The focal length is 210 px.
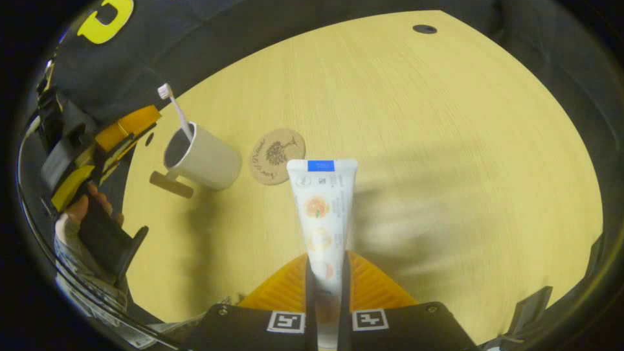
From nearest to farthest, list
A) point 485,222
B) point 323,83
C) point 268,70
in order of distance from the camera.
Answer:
point 485,222 < point 323,83 < point 268,70

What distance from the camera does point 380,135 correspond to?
0.254 meters

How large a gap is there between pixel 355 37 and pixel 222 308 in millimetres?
538

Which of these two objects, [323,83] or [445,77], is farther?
[323,83]

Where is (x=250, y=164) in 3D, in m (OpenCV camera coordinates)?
(-0.099, -0.020, 0.320)

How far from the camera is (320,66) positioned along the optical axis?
36.1cm

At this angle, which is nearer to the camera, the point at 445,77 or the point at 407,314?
the point at 407,314

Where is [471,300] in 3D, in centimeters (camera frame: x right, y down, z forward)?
(17.1, 16.0, 13.2)

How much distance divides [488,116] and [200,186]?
1.624ft

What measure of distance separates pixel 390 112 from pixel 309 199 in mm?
214

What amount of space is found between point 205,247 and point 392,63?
484mm

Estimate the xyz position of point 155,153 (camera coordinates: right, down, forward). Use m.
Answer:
(-0.469, -0.069, 0.484)

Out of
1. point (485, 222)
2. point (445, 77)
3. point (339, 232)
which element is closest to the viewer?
point (339, 232)

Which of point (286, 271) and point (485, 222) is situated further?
point (485, 222)

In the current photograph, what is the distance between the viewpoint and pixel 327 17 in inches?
16.18

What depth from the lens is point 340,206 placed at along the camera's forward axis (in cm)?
11.8

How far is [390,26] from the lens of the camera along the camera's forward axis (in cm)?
34.7

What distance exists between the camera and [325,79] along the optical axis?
337mm

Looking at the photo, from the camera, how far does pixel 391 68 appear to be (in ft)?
0.955

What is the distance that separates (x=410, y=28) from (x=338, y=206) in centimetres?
50.4

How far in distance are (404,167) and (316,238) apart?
16.0cm

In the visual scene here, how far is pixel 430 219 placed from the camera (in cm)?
19.3

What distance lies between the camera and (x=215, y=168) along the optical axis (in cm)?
28.0
